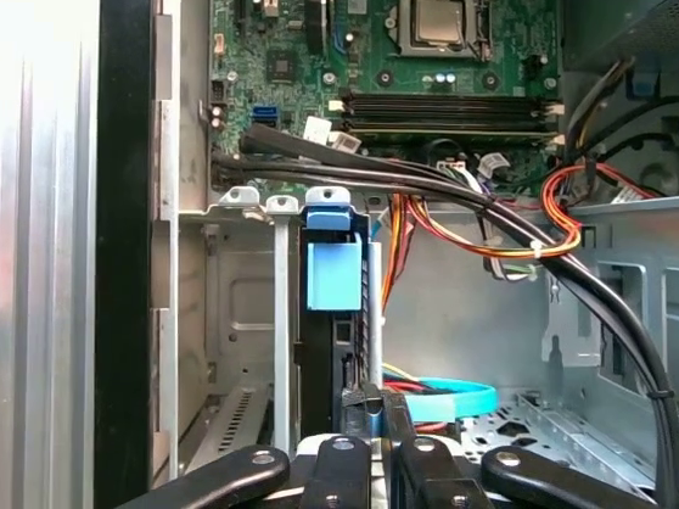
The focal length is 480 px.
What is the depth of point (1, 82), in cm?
33.6
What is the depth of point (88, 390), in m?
0.33
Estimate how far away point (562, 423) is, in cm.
31.0
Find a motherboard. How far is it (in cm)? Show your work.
Position in the image: (403, 34)
Opposite edges: (213, 48), (557, 48)
Size in the image = 557 - 213 = 344 px
True size ≈ 24.2 cm
Distance = focal length * true size / size in the image = 480 * 24.2 / 344 = 33.8 cm
